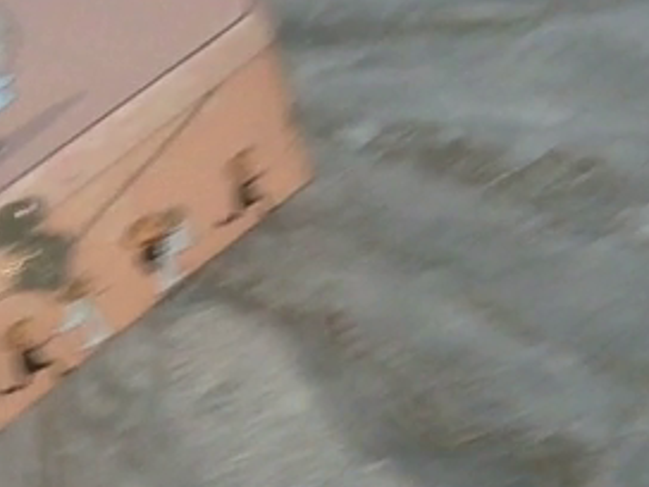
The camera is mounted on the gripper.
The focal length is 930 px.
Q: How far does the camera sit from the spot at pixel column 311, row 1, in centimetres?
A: Approx. 48.5 centimetres
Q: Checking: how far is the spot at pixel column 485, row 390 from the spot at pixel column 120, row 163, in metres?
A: Approx. 0.146 metres
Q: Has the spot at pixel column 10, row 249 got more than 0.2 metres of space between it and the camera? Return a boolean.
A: True
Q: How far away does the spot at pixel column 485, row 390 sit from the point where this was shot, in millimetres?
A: Approx. 310 millimetres
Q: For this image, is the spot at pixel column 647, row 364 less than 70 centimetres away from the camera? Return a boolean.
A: True
